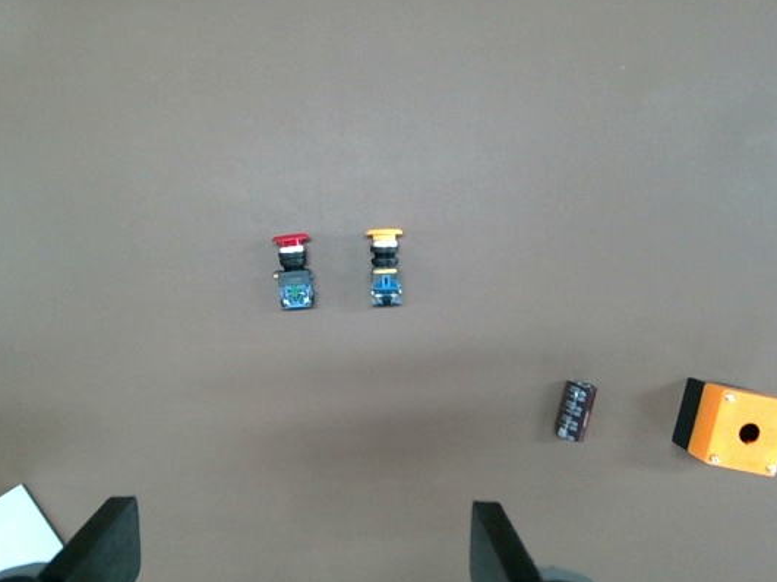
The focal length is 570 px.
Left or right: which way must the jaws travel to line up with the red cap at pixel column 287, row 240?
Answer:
Left
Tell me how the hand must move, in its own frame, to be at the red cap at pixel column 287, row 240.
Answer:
Left by 1.8 inches, up by 3.2 inches, forward by 17.1 inches
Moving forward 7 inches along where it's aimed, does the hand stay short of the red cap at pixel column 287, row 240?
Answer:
Yes
